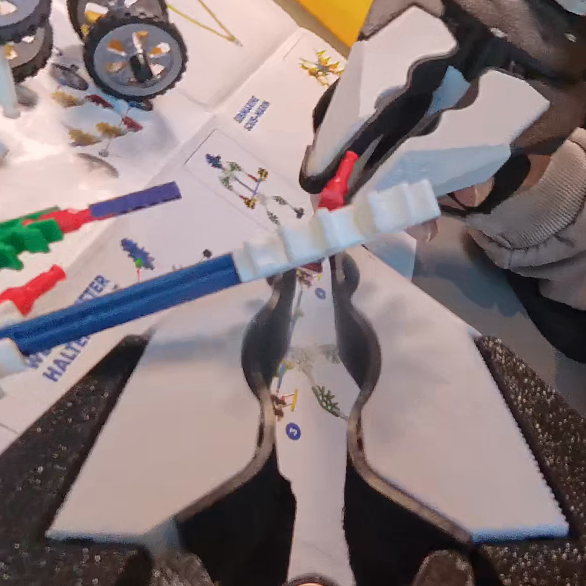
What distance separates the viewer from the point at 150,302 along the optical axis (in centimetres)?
9.5

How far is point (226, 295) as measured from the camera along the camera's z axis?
108 millimetres

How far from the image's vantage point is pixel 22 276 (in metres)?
0.18

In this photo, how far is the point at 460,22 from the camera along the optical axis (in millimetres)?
201

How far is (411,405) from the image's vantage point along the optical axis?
3.19 inches

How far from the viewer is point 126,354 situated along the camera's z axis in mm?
93
